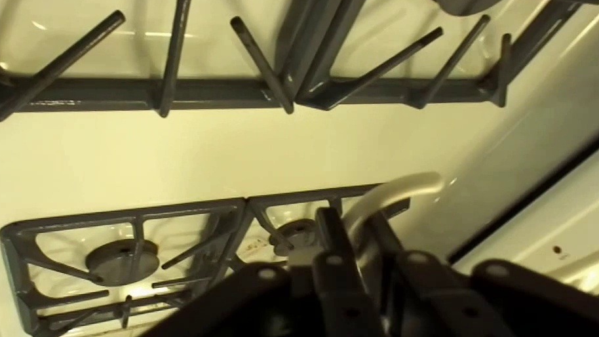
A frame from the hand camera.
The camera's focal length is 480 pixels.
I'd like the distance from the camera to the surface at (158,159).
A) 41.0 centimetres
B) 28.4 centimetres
A) 41.0 centimetres
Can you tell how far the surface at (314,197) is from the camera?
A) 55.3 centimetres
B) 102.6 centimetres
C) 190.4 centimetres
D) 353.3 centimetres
A) 55.3 centimetres
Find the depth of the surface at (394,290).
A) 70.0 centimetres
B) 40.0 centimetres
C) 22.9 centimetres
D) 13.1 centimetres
D) 13.1 centimetres
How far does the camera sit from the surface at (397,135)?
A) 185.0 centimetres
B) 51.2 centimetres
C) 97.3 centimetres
B) 51.2 centimetres
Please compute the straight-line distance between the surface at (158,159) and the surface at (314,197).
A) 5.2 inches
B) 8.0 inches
B) 8.0 inches
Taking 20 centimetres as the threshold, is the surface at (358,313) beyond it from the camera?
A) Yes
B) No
B) No
